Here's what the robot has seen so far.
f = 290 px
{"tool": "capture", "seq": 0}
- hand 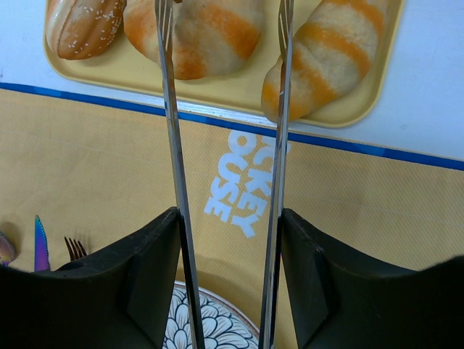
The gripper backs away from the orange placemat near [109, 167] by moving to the right.
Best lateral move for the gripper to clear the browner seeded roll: right.
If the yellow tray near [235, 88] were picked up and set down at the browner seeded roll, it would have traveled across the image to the left.
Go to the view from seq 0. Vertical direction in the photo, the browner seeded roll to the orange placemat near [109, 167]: down.
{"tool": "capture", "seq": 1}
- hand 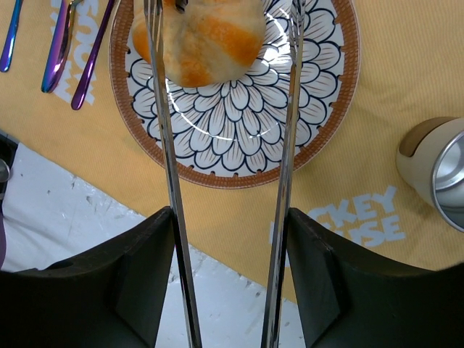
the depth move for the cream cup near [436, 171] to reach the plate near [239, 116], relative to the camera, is farther
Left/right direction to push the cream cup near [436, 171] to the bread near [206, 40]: left.
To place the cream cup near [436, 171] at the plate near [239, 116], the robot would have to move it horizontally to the left in the image.
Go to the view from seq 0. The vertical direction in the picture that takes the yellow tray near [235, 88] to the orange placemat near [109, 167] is down.
